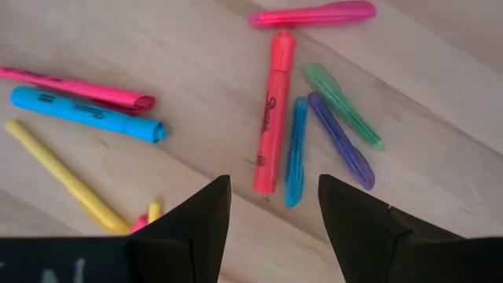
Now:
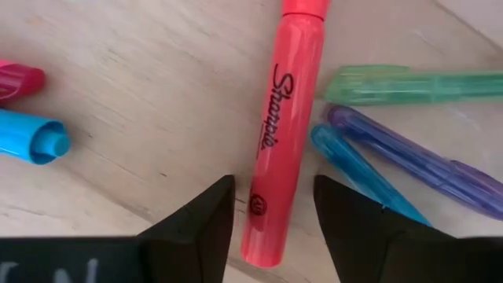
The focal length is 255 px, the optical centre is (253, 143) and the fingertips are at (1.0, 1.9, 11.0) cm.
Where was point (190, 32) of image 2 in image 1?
[226, 76]
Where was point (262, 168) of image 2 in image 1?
[262, 142]
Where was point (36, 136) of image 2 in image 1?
[155, 130]
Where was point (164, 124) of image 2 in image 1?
[212, 122]
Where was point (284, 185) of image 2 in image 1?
[274, 148]
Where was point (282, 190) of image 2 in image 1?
[273, 151]
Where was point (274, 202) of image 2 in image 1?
[269, 159]
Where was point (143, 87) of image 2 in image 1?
[202, 104]
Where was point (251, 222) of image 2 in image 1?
[258, 169]
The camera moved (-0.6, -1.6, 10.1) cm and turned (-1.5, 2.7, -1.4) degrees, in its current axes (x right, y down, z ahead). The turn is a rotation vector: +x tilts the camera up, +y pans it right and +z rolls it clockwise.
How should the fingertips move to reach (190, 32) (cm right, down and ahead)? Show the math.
Match in image 1: (226, 76)
Lens distortion: small
With the camera's turn undone = (226, 76) rotated by (1.5, -2.7, 1.4) degrees = (215, 68)
Parallax in y = 68 - 32 = 36 px
Pixels from centre = 68 - 143 = -75 px
Depth = (focal length * move down - pixels from centre * move ahead) / parallax = (255 * (-1.6) - (-75) * 10.1) / 36 = (-408 - (-757.5)) / 36 = 349.5 / 36 = 9.7 cm
Right of the camera = (x - centre x) * depth / focal length = (190 - 253) * 9.7 / 255 = -2.4 cm
Down from the camera = (y - centre y) * depth / focal length = (32 - 143) * 9.7 / 255 = -4.2 cm
From the fingertips = (right, down, depth) - fingertips = (-2.4, -4.2, 9.7) - (1.0, 1.9, 11.0) = (-3.4, -6.1, -1.3) cm
Between the fingers? no
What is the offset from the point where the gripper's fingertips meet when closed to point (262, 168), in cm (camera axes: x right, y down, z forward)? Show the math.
Match in image 1: (262, 142)
Lens distortion: small
With the camera's turn undone = (262, 142) rotated by (1.5, -2.7, 1.4) degrees = (250, 135)
Parallax in y = 135 - 168 = -33 px
Pixels from centre = 135 - 143 = -8 px
Depth = (focal length * move down - pixels from centre * move ahead) / parallax = (255 * (-1.6) - (-8) * 10.1) / (-33) = (-408 - (-80.8)) / (-33) = -327.2 / (-33) = 9.9 cm
Right of the camera = (x - centre x) * depth / focal length = (262 - 253) * 9.9 / 255 = 0.3 cm
Down from the camera = (y - centre y) * depth / focal length = (168 - 143) * 9.9 / 255 = 1.0 cm
From the fingertips = (right, down, depth) - fingertips = (0.3, 1.0, 9.9) - (1.0, 1.9, 11.0) = (-0.7, -0.9, -1.1) cm
Between the fingers? maybe
